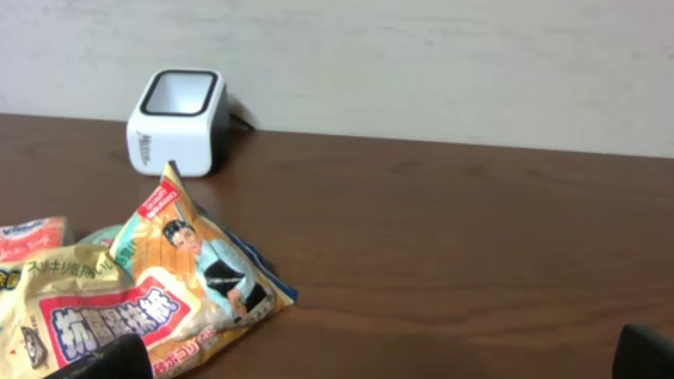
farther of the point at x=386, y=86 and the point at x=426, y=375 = point at x=386, y=86
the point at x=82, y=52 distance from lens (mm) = 609
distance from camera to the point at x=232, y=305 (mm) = 290
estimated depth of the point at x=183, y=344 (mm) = 270
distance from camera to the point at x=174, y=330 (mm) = 274
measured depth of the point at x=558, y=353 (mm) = 288
